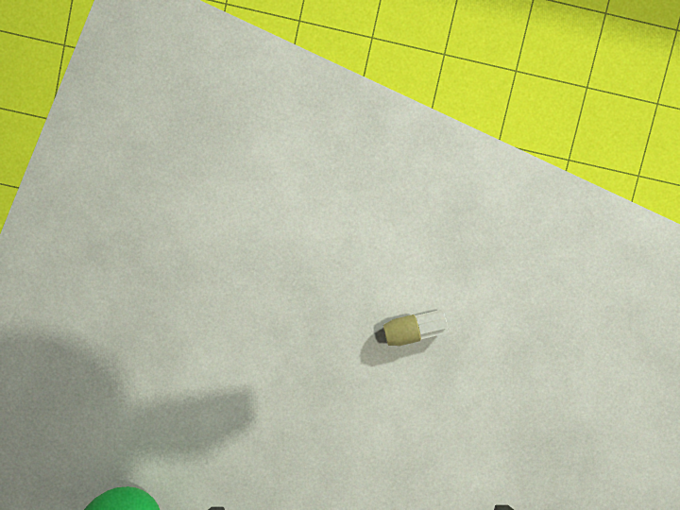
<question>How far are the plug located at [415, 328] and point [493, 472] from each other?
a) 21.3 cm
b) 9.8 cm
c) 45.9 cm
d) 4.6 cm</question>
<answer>b)</answer>
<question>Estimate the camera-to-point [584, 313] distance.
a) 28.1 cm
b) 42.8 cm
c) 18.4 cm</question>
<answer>a)</answer>
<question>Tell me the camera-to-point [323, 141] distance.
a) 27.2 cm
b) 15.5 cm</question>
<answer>a)</answer>
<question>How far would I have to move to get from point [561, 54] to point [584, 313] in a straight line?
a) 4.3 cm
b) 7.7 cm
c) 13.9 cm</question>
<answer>c)</answer>
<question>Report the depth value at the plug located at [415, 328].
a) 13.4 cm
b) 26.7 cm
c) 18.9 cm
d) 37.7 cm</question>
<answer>b)</answer>
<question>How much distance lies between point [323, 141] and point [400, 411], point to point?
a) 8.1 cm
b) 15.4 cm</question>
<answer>b)</answer>
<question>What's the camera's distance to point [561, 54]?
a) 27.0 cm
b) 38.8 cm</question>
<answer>a)</answer>
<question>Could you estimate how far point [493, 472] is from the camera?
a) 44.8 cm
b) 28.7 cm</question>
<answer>b)</answer>
